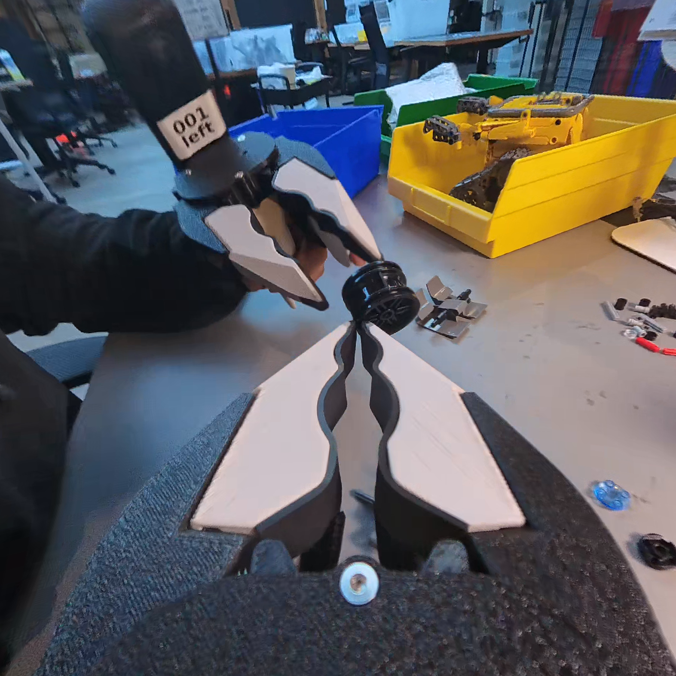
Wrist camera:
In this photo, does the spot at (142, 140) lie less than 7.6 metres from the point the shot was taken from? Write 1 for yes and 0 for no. 1
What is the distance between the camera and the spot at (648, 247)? 0.345 metres
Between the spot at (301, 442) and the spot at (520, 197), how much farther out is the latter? 0.256 metres
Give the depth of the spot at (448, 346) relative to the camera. 0.285 metres
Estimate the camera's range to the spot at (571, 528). 0.058 metres
